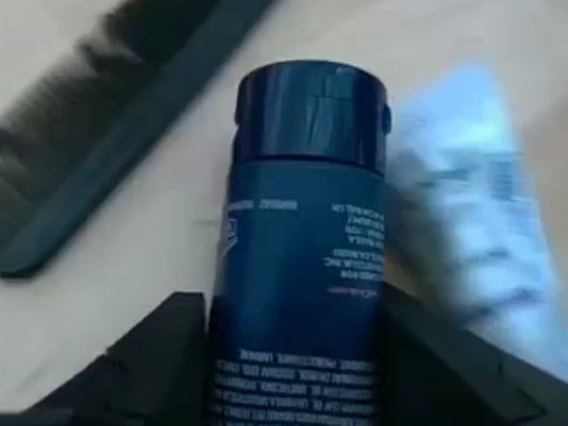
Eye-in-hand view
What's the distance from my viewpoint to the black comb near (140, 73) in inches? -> 4.9 inches
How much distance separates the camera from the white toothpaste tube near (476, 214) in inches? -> 4.2 inches
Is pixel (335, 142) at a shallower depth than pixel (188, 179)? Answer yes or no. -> yes
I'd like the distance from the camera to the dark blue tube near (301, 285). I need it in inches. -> 3.5 inches
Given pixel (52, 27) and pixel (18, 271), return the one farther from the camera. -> pixel (52, 27)
